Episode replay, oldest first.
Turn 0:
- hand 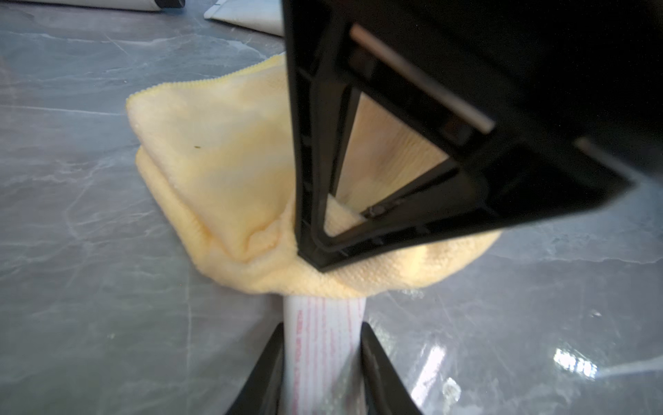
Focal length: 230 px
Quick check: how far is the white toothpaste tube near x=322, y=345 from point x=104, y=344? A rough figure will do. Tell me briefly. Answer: The distance is about 8 centimetres.
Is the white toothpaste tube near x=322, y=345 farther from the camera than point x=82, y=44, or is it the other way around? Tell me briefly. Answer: I'd go with point x=82, y=44.
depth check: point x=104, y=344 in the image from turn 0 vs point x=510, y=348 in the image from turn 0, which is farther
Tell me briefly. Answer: My answer is point x=510, y=348 in the image from turn 0.
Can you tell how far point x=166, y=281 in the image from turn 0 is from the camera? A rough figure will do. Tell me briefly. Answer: Roughly 10 centimetres from the viewpoint.
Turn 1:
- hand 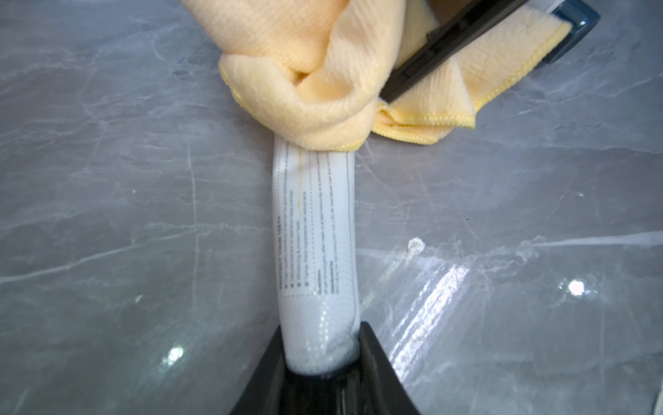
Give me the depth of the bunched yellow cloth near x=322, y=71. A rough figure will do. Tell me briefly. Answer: I'd estimate 9 centimetres.
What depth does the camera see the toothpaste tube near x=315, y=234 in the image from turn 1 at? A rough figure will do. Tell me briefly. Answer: That's 9 centimetres.
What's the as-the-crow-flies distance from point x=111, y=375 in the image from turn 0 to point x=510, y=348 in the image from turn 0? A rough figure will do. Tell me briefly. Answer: About 17 centimetres.
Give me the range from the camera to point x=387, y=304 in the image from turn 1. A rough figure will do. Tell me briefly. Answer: It's 11 centimetres away.
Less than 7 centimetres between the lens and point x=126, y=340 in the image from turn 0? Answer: No
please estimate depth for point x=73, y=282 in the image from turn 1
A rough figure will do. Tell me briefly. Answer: Maybe 10 centimetres.
